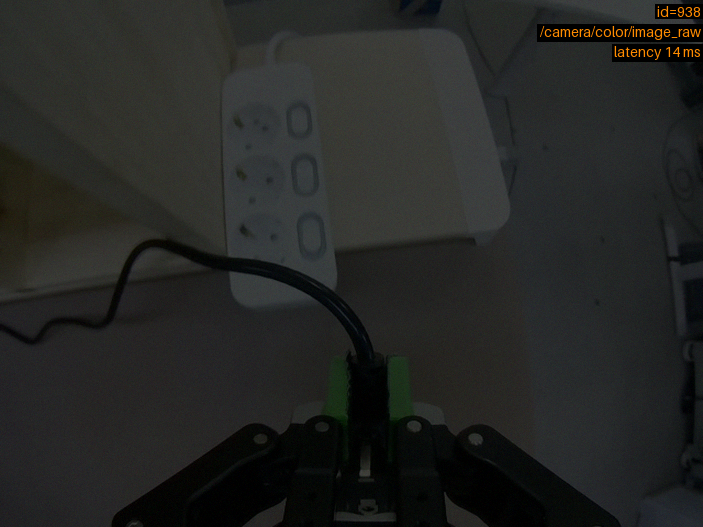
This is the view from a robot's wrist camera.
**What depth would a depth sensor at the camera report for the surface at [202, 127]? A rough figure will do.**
Depth: 22 centimetres.

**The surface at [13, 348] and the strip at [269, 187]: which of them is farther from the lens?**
The surface at [13, 348] is the more distant one.

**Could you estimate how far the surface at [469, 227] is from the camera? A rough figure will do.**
Close to 30 centimetres.

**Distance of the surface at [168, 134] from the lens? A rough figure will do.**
The depth is 16 centimetres.

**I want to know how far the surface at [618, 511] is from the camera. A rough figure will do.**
It's 118 centimetres away.

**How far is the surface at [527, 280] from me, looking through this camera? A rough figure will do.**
Roughly 128 centimetres from the viewpoint.

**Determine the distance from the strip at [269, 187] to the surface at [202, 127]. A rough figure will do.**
Close to 6 centimetres.

